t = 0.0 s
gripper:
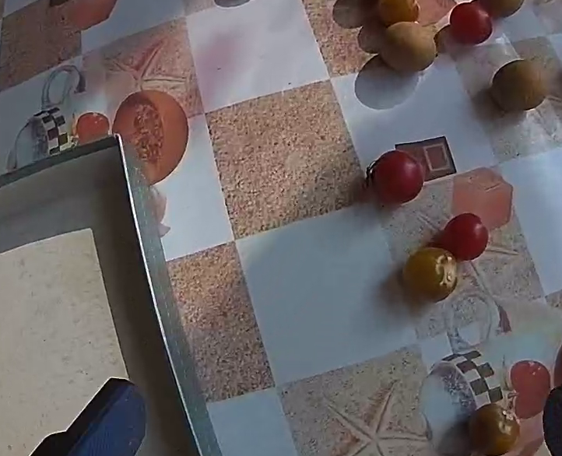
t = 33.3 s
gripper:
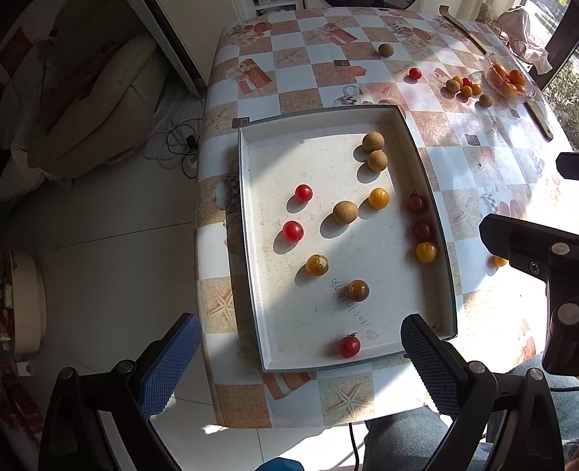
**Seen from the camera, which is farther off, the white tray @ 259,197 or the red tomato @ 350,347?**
the white tray

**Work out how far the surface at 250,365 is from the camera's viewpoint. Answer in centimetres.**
Depth: 25.1 cm.

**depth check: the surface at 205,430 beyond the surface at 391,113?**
Yes.

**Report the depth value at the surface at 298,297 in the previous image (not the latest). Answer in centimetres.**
Estimated at 20.5 cm.

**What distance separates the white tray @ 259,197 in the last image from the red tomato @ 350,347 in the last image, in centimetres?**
Best guess: 19.9 cm.

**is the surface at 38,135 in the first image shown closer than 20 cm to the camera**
No.

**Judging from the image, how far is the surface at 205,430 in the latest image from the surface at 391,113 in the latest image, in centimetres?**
About 121.2 cm, straight-line.

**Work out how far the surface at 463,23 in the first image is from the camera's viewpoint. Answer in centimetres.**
Maybe 21.4 cm.

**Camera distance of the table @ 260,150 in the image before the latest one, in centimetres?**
It's about 22.3 cm away.

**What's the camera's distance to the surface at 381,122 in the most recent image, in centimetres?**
I'd estimate 29.3 cm.

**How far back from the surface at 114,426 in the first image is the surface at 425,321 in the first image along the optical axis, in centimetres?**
by 10.4 cm

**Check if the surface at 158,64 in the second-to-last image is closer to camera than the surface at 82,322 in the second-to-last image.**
No.

